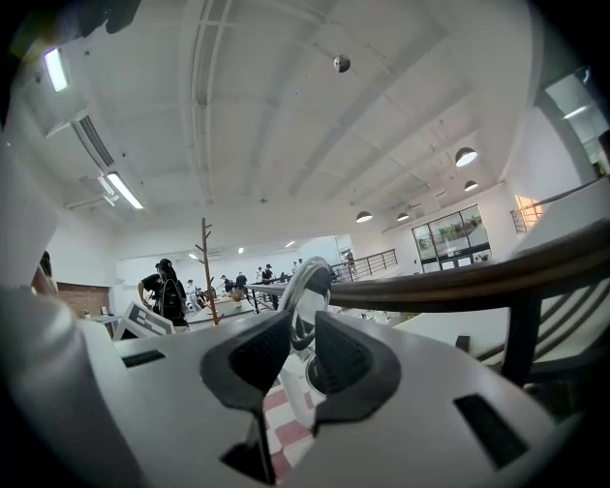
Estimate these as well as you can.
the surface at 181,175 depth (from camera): 8.0 feet.
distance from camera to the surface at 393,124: 7.9 feet.
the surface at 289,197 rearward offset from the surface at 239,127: 8.3 feet.
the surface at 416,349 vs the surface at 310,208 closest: The surface at 416,349.
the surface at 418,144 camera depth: 9.2 feet.
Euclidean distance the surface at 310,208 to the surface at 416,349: 16.1 feet.
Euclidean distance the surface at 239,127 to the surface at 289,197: 8.8 feet.
